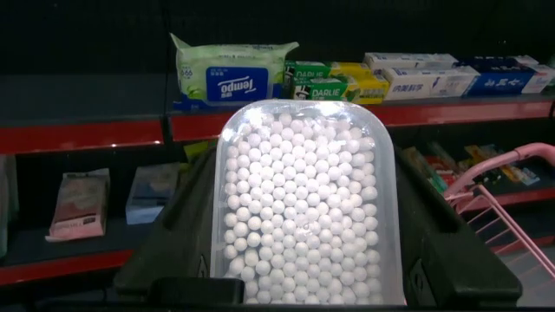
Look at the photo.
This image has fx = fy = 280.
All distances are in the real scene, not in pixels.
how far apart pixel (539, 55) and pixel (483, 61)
24.4 inches
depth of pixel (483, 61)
24.9 inches
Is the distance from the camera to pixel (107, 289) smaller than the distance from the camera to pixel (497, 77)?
No
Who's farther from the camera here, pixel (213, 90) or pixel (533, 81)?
Pixel (533, 81)
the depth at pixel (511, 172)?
40.9 inches
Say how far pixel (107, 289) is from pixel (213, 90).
36.2 inches
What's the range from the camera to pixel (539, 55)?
39.5 inches
